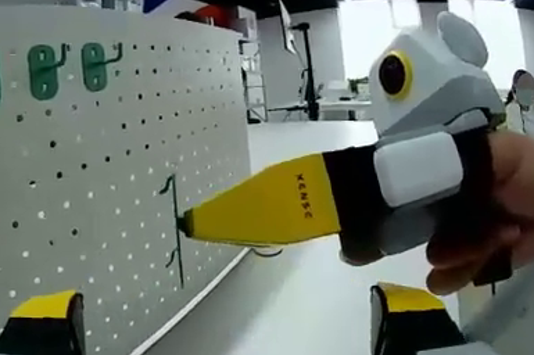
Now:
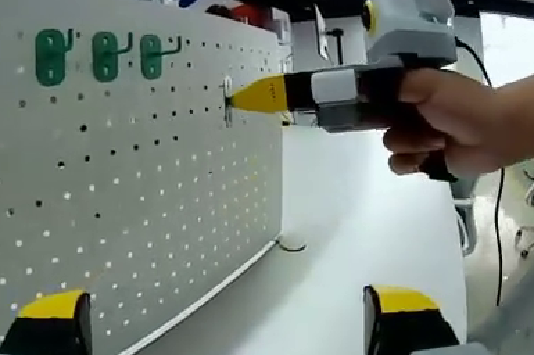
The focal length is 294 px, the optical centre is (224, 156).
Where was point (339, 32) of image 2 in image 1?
[305, 26]
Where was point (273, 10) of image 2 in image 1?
[239, 9]
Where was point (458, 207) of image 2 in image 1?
hidden
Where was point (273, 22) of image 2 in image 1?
[239, 21]
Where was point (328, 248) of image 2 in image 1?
[306, 250]
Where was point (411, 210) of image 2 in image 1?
hidden
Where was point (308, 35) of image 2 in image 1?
[274, 31]
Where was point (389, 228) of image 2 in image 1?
hidden
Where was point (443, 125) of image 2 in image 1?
moved
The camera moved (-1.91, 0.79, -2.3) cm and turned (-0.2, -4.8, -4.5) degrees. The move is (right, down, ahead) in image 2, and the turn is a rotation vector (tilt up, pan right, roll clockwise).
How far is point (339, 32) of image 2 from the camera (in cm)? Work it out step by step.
Same point in image 1: (305, 26)
Lens distortion: too large to triangulate
Depth ≈ 192.6 cm
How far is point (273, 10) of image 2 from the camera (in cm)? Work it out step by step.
Same point in image 1: (239, 9)
Lens distortion: too large to triangulate
Depth ≈ 445.5 cm
